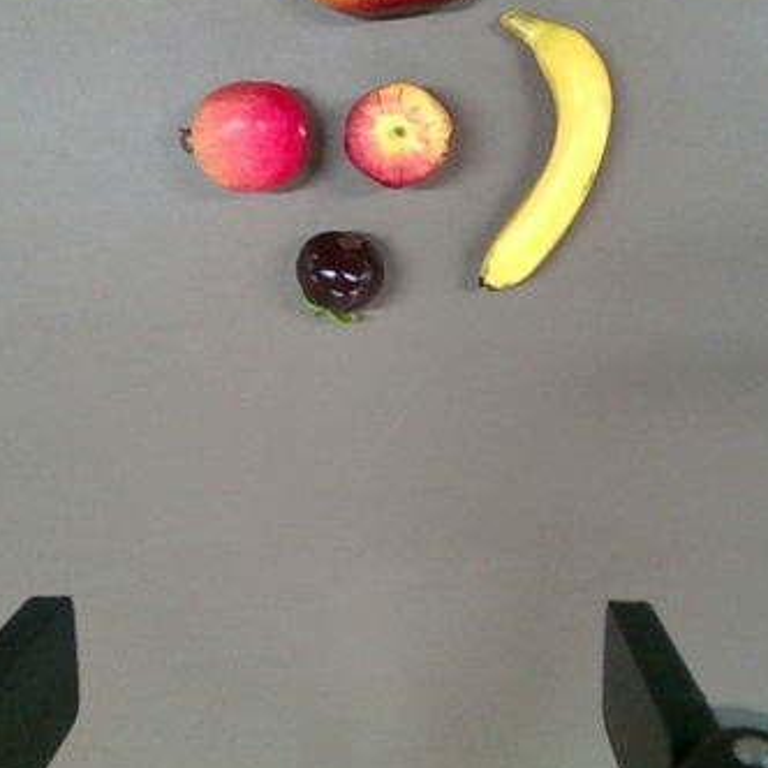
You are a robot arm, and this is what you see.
Prompt: If the picture were rotated 90 degrees to the right, would the banana sit above or below the apple?
A. below
B. above
Response: A. below

Prompt: If a box is put right beside the banana on its left-hand side in the picture, is it horizontally closer to the apple than the banana is?
A. no
B. yes
Response: B. yes

